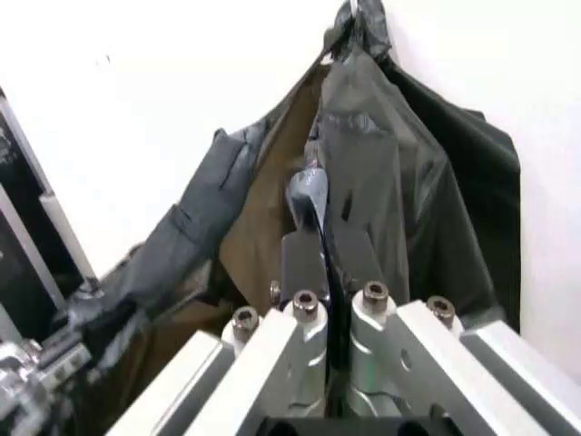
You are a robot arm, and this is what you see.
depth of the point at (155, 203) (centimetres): 59.8
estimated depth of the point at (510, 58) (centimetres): 31.2
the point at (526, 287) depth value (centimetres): 39.2
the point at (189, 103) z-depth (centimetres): 48.2
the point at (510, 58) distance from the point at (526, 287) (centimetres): 22.9
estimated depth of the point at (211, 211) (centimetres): 24.6
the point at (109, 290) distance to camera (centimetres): 22.3
